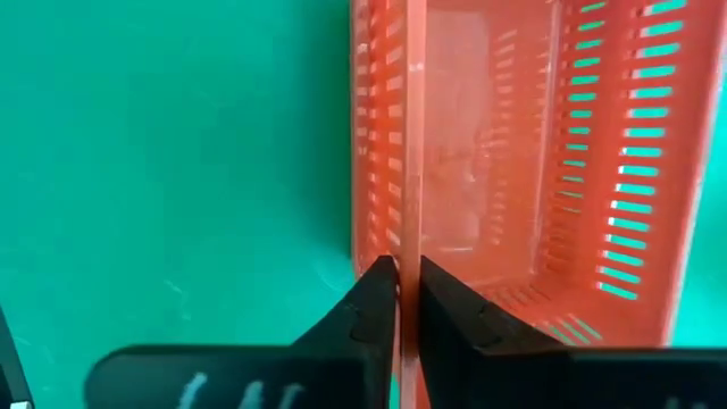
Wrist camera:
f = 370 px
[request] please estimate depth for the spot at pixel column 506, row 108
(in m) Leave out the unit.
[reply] 0.184
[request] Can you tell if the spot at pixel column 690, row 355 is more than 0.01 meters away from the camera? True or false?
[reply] True.
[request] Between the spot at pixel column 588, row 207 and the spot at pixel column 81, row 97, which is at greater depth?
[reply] spot at pixel column 588, row 207
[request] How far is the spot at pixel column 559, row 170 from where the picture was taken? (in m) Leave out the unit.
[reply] 0.191
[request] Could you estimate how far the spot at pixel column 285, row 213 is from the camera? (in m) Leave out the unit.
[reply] 0.179
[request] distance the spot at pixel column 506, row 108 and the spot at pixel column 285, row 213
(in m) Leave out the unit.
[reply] 0.122
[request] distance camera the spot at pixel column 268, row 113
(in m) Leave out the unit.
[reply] 0.165
